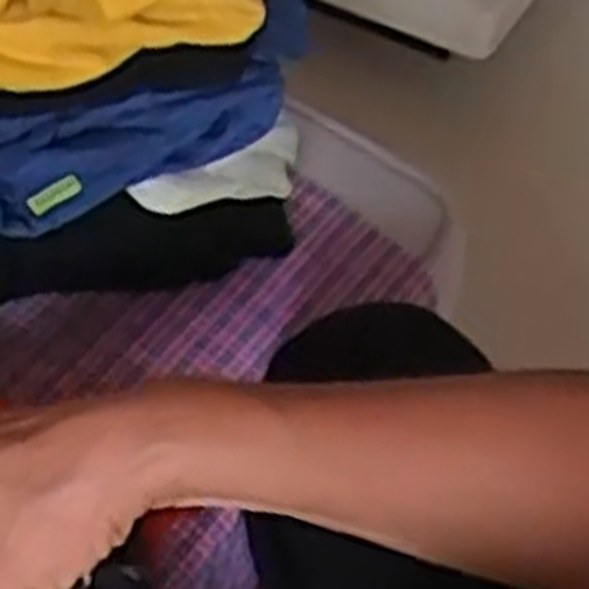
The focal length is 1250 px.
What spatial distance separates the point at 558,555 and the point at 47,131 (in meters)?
0.292

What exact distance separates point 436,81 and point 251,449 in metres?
1.033

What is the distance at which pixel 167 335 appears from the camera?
2.114ft

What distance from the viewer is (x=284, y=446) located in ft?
1.376

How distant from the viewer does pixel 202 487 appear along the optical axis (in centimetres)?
43.1

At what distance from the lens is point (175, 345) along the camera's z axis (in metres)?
0.637

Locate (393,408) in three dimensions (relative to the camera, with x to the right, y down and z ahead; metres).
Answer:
(0.033, 0.038, 0.419)

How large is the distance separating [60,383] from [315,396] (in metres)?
0.228

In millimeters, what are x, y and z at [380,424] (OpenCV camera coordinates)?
(28, 43, 416)

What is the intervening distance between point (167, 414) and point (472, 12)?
0.947 meters

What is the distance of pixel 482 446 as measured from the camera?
40.2cm

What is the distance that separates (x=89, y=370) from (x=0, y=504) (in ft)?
0.628

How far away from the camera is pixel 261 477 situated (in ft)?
1.397

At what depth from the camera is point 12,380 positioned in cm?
61.3

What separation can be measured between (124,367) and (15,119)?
0.142 metres

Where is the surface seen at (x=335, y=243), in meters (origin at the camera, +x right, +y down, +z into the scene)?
(0.023, -0.029, 0.707)

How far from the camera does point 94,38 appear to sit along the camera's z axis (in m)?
0.516

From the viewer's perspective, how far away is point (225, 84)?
56.3 cm
